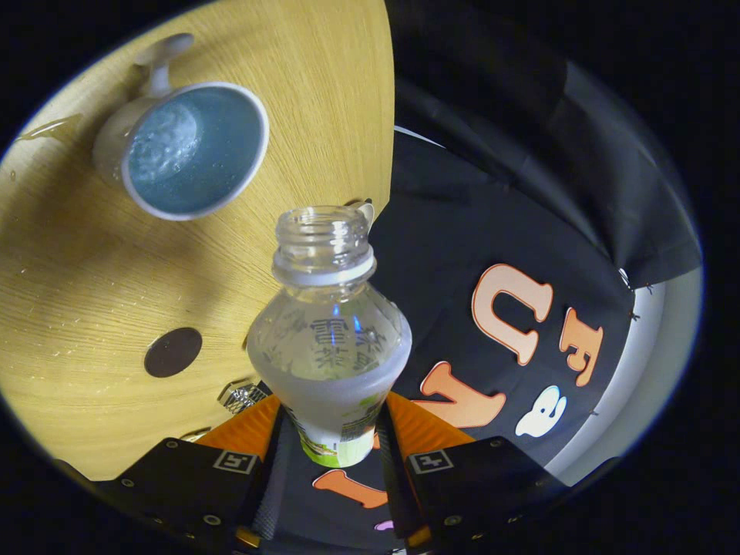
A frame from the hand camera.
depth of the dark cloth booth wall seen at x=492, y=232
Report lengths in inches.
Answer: 30.5 in.
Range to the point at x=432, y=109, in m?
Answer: 0.633 m.
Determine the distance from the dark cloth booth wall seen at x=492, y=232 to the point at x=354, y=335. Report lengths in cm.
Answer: 83.9 cm.
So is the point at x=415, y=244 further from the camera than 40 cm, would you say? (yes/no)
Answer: Yes.
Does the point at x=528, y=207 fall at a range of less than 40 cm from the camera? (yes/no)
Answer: No.
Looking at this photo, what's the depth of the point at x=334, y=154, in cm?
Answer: 35.0 cm.
